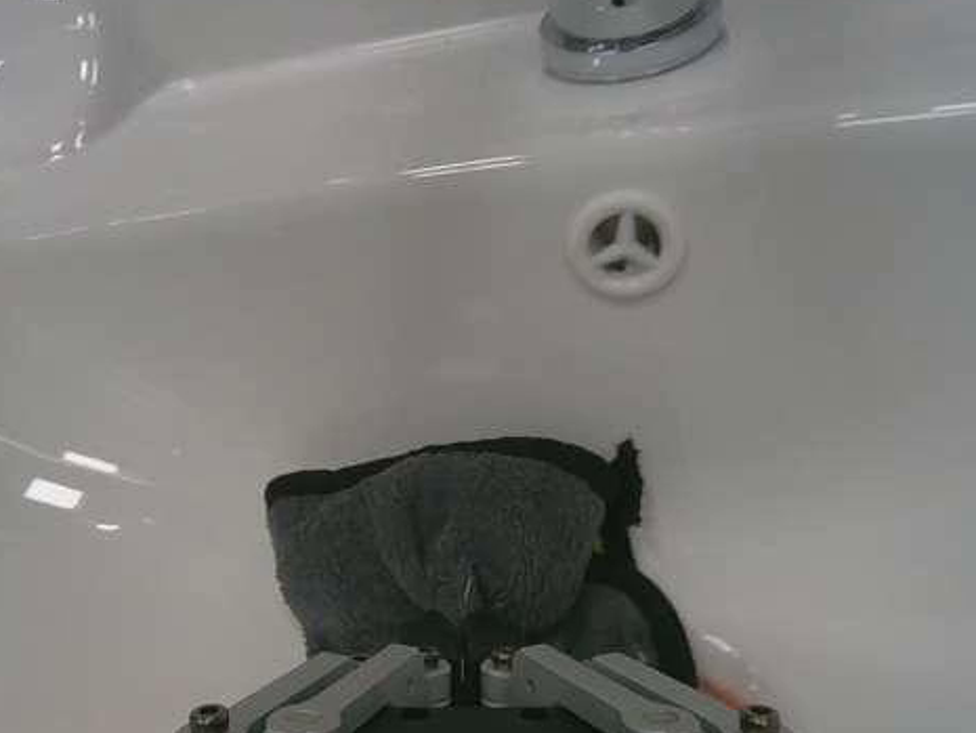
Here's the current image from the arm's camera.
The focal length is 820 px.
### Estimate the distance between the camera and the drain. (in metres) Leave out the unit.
0.214

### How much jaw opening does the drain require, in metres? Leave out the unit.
0.030

